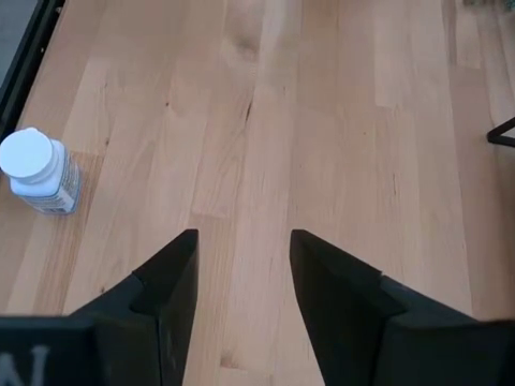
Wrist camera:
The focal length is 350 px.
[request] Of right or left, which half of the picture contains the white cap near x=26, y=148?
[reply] left
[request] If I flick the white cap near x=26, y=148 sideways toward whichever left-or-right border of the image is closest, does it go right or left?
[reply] left
